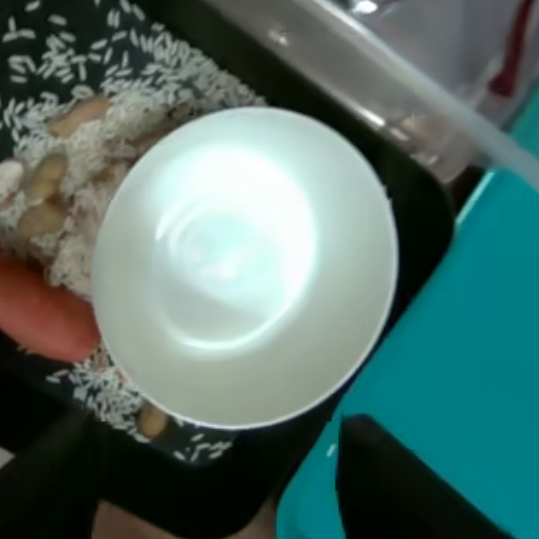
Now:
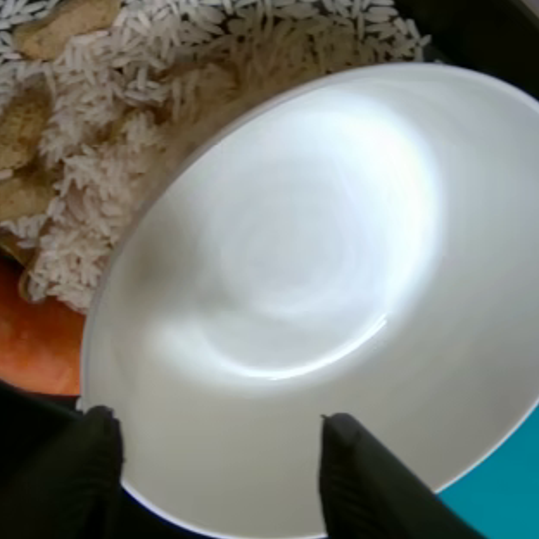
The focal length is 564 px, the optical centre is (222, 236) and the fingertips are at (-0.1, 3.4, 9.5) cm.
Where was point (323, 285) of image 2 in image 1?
[245, 276]
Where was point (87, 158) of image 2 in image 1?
[89, 189]
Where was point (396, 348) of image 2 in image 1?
[299, 319]
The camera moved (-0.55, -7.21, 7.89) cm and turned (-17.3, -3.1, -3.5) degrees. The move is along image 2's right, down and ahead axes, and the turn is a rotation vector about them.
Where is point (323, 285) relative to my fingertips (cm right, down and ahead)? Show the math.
Same point in image 1: (245, 276)
Lens distortion: small
Without the rotation = (245, 276) rotated by (17.3, 3.1, 3.5) degrees = (280, 106)
Shift in y = 106 − 285 = -179 px
Pixels from centre = 106 − 236 = -130 px
Depth = (focal length × move down − pixels from centre × move ahead) / shift = (564 × (-7.21) − (-130) × 7.89) / (-179) = (-4066.44 − (-1025.7)) / (-179) = -3040.74 / (-179) = 17.0 cm
Right of the camera = (x − centre x) × depth / focal length = (323 − 222) × 17.0 / 564 = 3.0 cm
Down from the camera = (y − centre y) × depth / focal length = (285 − 236) × 17.0 / 564 = 1.5 cm
From the fingertips = (right, down, depth) − fingertips = (3.0, 1.5, 17.0) − (-0.1, 3.4, 9.5) = (3.1, -1.9, 7.5) cm
Is that point where the fingertips would close? no
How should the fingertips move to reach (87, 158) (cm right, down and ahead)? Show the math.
Same point in image 1: (89, 189)
Lens distortion: small
Without the rotation = (89, 189) rotated by (17.3, 3.1, 3.5) degrees = (121, 1)
Shift in y = 1 − 158 = -157 px
Pixels from centre = 1 − 236 = -235 px
Depth = (focal length × move down − pixels from centre × move ahead) / shift = (564 × (-7.21) − (-235) × 7.89) / (-157) = (-4066.44 − (-1854.15)) / (-157) = -2212.29 / (-157) = 14.1 cm
Right of the camera = (x − centre x) × depth / focal length = (87 − 222) × 14.1 / 564 = -3.4 cm
Down from the camera = (y − centre y) × depth / focal length = (158 − 236) × 14.1 / 564 = -1.9 cm
From the fingertips = (right, down, depth) − fingertips = (-3.4, -1.9, 14.1) − (-0.1, 3.4, 9.5) = (-3.3, -5.3, 4.6) cm
Is that point where the fingertips would close? no
